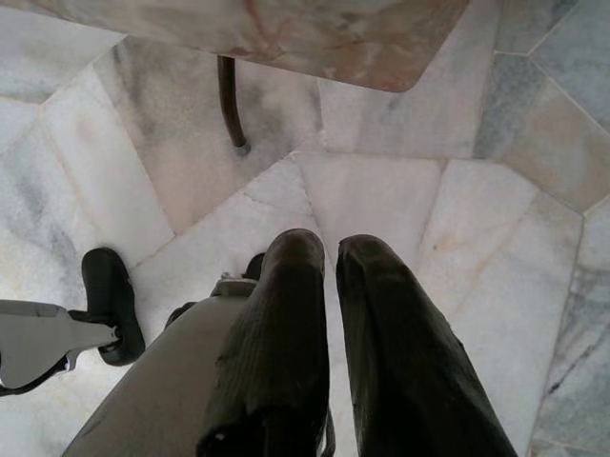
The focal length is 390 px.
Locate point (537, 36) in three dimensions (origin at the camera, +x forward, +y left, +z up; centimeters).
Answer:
(61.8, -37.8, 30.0)

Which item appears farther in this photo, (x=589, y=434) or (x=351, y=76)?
(x=589, y=434)

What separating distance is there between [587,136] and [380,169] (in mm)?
345

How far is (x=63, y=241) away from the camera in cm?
64.1

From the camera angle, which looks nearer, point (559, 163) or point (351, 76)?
point (351, 76)

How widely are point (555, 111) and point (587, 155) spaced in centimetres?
9.1

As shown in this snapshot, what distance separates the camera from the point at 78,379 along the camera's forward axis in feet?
2.123

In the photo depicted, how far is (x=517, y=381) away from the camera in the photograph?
65.6cm

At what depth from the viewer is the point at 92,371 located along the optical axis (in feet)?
2.120

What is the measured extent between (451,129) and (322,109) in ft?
0.702

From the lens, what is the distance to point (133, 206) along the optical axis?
635 mm

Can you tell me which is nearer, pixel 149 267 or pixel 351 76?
pixel 351 76

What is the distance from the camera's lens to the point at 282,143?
2.054ft

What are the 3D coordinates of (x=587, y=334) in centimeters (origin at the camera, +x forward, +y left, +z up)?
(64.9, -48.3, -19.2)

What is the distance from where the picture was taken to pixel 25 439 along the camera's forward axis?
0.657m

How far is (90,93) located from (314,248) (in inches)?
26.56

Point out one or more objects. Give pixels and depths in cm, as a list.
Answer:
- marble tile floor (381, 182): 63.3 cm

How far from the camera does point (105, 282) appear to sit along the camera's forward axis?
1.978 feet
